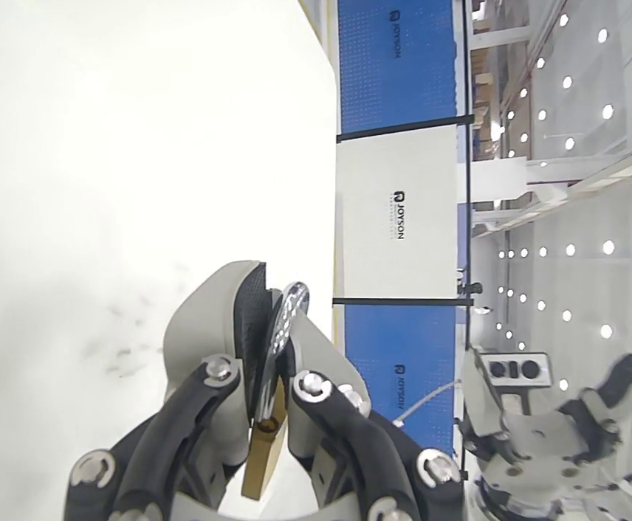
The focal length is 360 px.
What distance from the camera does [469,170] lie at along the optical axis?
2.918 meters

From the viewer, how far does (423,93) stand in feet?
9.790

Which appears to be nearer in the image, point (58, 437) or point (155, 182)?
point (58, 437)

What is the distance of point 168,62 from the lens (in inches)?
8.29

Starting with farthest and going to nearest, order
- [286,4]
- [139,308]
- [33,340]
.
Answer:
1. [286,4]
2. [139,308]
3. [33,340]

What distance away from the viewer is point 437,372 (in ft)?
9.684

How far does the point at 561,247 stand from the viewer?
17.407ft

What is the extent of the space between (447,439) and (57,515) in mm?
3361

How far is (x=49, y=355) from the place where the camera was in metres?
0.132

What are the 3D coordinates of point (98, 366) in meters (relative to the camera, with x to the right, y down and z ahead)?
(-0.106, 0.051, 0.156)

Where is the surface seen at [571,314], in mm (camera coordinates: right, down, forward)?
(3574, 754, 5172)

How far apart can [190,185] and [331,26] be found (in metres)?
3.552

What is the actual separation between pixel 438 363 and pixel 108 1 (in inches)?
124.15

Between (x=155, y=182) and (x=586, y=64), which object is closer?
(x=155, y=182)

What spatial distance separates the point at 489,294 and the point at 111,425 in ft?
21.745

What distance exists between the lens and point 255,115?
0.328 metres

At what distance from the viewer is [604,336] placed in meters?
4.797

